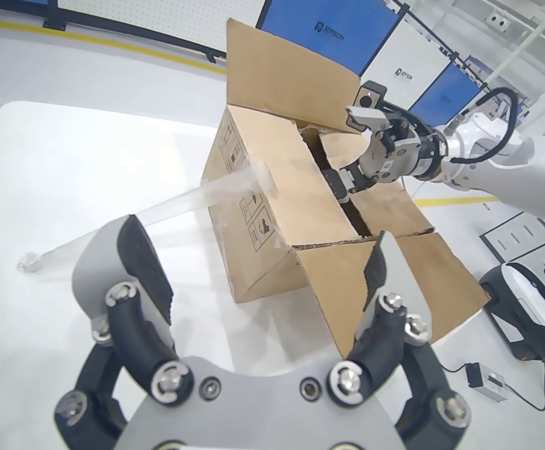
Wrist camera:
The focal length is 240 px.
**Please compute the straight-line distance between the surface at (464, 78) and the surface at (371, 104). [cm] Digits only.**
423.8

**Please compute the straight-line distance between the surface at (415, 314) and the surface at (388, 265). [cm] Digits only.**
2.3

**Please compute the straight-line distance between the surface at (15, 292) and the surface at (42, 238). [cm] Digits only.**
7.0

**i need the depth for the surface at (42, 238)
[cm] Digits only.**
27.2

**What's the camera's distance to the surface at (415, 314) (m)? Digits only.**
0.088

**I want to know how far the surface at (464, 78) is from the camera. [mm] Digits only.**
3209

